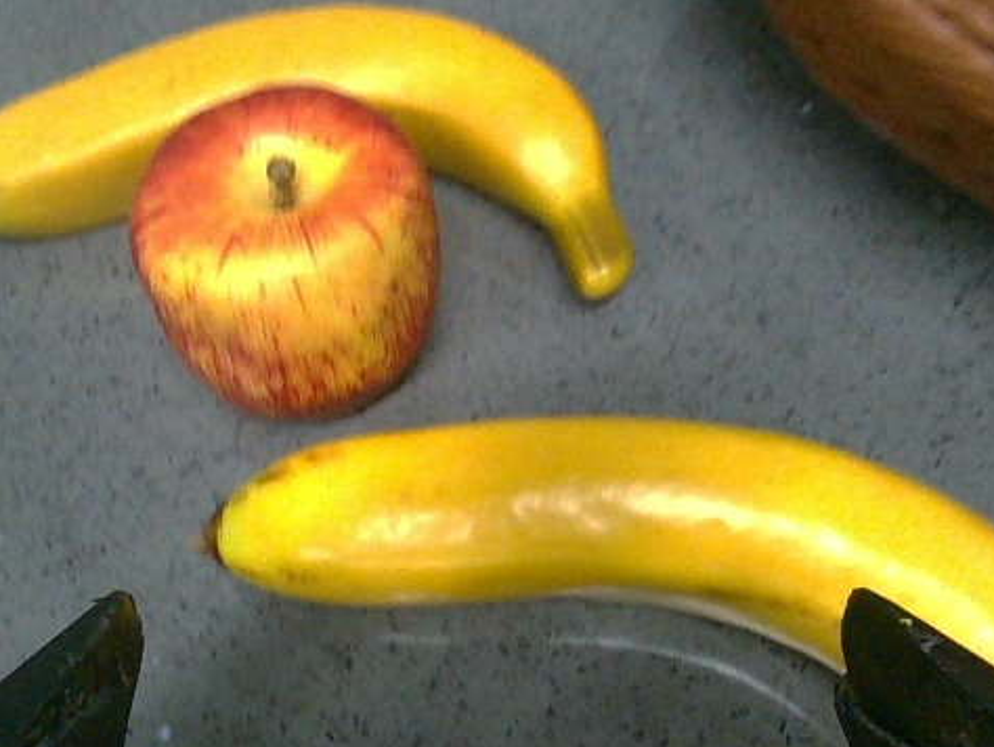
Q1. Robot, is the banana at (495, 122) under 30 centimetres from your finger tips?
1. No
2. Yes
A1. 2. Yes

Q2. Robot, is the apple at (282, 219) under 6.7 centimetres from your finger tips?
1. No
2. Yes
A2. 1. No

